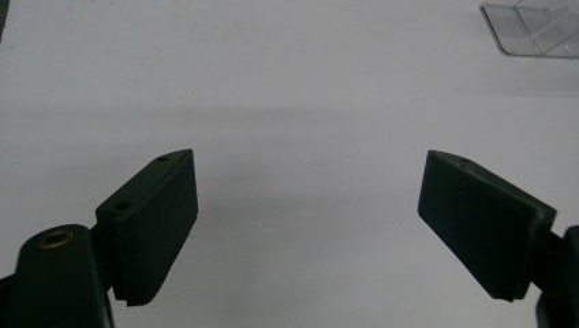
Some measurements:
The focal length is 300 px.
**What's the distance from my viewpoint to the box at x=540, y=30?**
About 281 millimeters

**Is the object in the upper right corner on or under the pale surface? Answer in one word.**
On

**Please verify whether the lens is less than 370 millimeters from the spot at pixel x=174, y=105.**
Yep

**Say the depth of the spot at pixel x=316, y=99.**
About 191 millimeters

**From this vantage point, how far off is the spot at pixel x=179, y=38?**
About 181 millimeters

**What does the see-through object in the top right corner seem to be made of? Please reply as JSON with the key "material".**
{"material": "clear plastic"}

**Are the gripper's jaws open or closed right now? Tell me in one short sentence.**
The gripper is open.

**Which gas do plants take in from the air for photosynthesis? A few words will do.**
Carbon dioxide

